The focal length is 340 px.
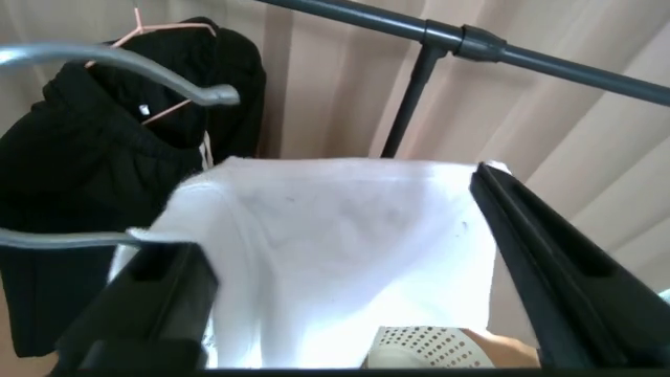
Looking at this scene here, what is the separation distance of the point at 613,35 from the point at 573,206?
1.438 ft

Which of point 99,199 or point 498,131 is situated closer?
point 99,199

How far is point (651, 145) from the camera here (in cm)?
70.6

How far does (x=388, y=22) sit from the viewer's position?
1.202ft

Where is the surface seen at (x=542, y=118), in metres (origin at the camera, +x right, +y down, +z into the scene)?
(0.437, -0.147, 0.719)

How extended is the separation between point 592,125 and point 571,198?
9.00 inches

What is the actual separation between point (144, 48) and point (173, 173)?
0.18 metres

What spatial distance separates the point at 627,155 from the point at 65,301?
1.09m

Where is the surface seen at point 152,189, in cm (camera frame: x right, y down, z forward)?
(-26.9, 0.1, 49.5)

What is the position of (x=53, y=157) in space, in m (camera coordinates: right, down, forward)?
(-0.329, -0.036, 0.391)

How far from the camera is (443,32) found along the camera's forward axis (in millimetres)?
367

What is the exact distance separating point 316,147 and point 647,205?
2.696 feet

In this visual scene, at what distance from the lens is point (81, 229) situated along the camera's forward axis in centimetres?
45.9

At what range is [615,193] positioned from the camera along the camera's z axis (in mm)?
815

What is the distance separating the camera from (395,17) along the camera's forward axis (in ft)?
1.20

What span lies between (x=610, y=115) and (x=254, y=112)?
69.8 cm

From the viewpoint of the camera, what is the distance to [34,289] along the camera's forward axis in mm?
467

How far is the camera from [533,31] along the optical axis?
1.910 feet

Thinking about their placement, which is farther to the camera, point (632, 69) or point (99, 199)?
point (632, 69)

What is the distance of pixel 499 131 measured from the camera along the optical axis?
71.8 centimetres

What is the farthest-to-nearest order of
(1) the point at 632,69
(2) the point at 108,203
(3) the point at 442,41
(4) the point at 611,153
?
(4) the point at 611,153 > (1) the point at 632,69 > (2) the point at 108,203 > (3) the point at 442,41

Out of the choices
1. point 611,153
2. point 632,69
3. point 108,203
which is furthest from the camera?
point 611,153

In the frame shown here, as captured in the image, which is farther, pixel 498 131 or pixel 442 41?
pixel 498 131
